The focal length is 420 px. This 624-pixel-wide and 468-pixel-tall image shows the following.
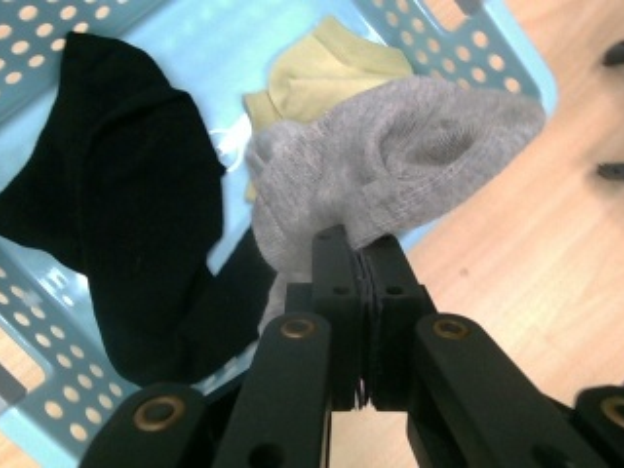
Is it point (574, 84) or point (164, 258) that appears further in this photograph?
point (574, 84)

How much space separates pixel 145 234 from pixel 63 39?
0.378 ft

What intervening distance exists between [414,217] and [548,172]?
26.1 centimetres

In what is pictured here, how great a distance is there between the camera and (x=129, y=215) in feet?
0.79

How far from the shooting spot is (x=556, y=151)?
0.31m

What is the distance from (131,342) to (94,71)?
0.497 feet

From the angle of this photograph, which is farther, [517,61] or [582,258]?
[582,258]

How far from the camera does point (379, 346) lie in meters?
0.08

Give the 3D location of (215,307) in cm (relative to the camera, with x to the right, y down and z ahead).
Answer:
(-5.6, 4.3, 24.7)

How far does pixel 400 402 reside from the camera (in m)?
0.09

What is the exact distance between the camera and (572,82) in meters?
0.31

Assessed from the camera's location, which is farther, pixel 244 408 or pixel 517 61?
pixel 517 61

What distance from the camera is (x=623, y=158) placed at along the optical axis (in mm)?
319

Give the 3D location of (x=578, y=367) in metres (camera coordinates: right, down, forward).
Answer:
(0.197, 0.099, 0.311)

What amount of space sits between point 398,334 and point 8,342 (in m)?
0.26

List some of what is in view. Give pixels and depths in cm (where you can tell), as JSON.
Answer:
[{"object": "limp black sock", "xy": [131, 225], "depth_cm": 24.2}, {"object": "grey sock", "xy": [385, 162]}, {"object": "yellow sock", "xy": [326, 75], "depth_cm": 26.8}]

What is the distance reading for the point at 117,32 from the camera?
0.25m

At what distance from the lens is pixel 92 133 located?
0.23 meters
